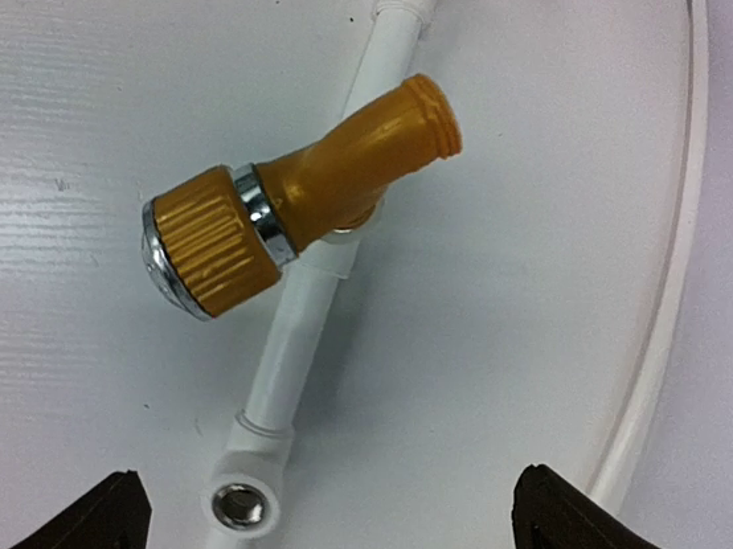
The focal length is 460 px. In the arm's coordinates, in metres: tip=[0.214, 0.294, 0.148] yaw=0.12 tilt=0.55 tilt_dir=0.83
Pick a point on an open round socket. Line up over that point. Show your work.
Open round socket: pixel (237, 506)
Spot straight below the gripper: (210, 335)
Error right in the picture: about -0.003 m
Error up in the picture: about -0.073 m
Picture right, in the arm's axes = (cos(yaw), sin(yaw)) = (cos(0.12), sin(0.12)) = (0.993, 0.120)
Picture up, in the arm's axes = (-sin(yaw), cos(yaw)) = (-0.120, 0.993)
Move = error right * picture right + error up * picture up = -0.003 * (0.993, 0.120) + (-0.073) * (-0.120, 0.993) = (0.006, -0.073) m
Goal = tip + move = (0.214, 0.294) + (0.006, -0.073) = (0.220, 0.221) m
Length of the move = sqrt(0.006^2 + (-0.073)^2) = 0.073 m
Lined up before moving (within 0.02 m)? 0.073 >= 0.02, so no
